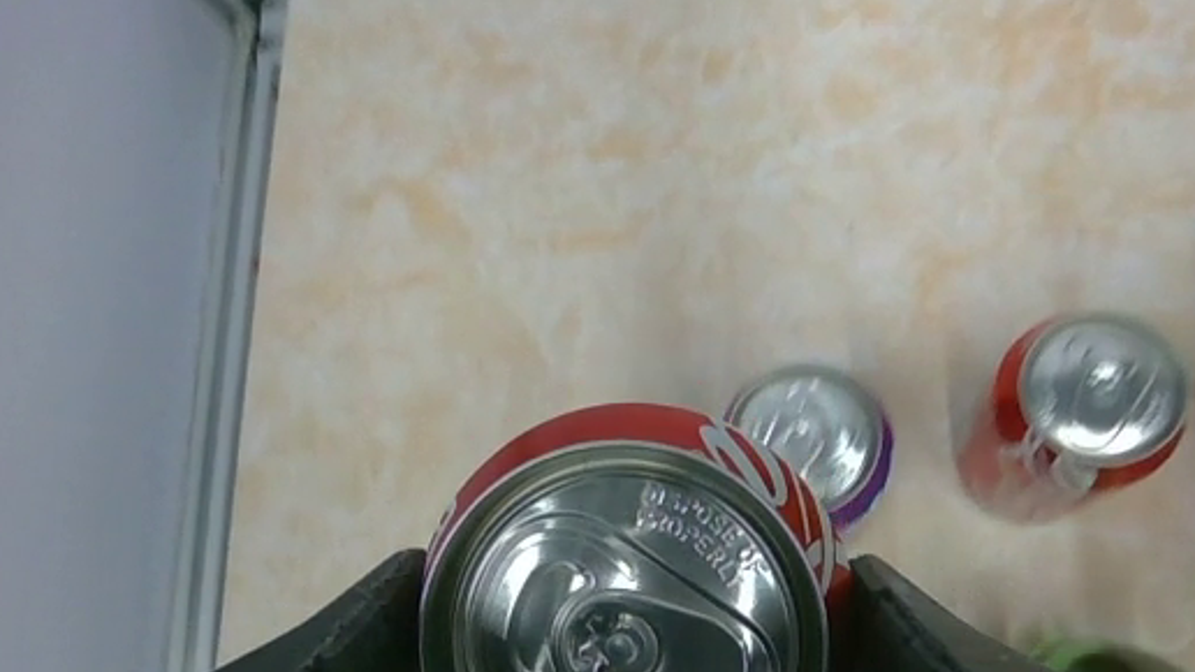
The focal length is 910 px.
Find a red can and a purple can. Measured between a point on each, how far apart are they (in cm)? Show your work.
Red can: at (1082, 413), depth ~ 30.4 cm
Purple can: at (811, 413), depth ~ 32.3 cm
Offset in the image plane ~ 8.8 cm
Depth offset = 32.3 - 30.4 = 1.9 cm
Straight-line distance = sqrt(offset in the image plane**2 + depth offset**2) = sqrt(8.8**2 + 1.9**2) = 9.0 cm
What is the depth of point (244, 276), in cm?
53.3
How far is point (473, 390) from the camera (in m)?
0.475
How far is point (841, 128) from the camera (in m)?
0.465
